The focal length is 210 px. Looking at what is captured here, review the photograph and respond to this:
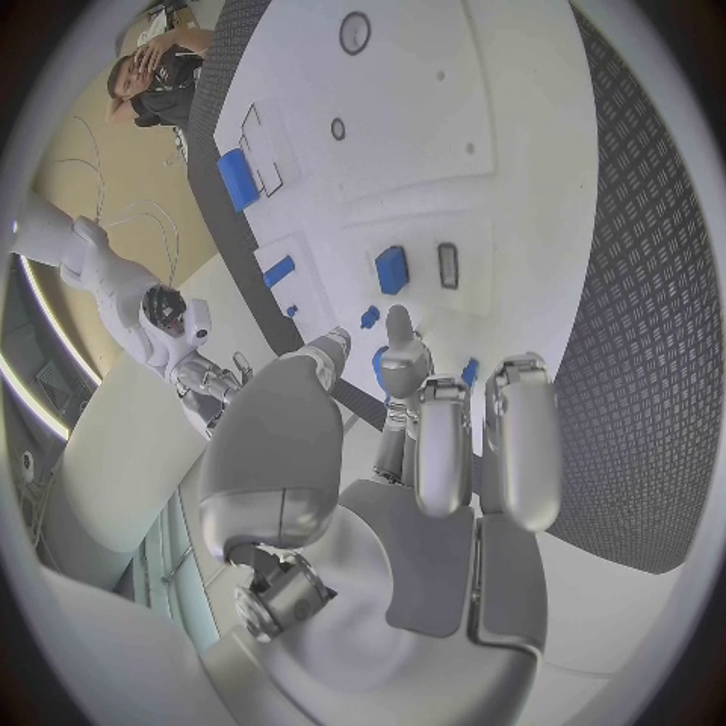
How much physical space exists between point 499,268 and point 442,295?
0.041 meters

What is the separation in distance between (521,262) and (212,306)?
161.2cm

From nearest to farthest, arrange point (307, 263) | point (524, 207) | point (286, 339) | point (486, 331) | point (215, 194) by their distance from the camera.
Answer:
point (524, 207) → point (486, 331) → point (307, 263) → point (215, 194) → point (286, 339)

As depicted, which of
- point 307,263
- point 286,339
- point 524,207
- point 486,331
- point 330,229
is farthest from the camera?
point 286,339

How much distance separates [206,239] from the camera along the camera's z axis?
100.5 cm

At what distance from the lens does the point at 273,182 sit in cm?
14.3

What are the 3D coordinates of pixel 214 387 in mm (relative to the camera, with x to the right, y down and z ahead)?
(-193, 22, 218)

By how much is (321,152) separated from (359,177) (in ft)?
0.135

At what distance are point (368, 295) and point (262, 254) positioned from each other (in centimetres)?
18.8

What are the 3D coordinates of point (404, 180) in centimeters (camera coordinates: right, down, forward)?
(2.2, -8.3, 9.6)

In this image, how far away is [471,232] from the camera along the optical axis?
9.1cm

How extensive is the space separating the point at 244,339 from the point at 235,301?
25.7 cm

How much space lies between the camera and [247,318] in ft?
4.654

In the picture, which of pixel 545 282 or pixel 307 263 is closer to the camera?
pixel 545 282

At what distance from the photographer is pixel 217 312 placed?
1.220 metres

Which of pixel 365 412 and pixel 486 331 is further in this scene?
pixel 365 412

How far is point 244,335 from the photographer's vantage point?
1441 millimetres

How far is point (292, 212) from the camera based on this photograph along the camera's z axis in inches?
7.18

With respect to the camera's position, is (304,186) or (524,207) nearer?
(524,207)

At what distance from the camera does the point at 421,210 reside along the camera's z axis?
10.6 cm

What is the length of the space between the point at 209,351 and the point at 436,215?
1641 mm

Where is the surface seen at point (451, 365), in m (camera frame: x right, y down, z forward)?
(0.074, -0.001, 0.168)

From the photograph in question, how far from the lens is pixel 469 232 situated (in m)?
0.092
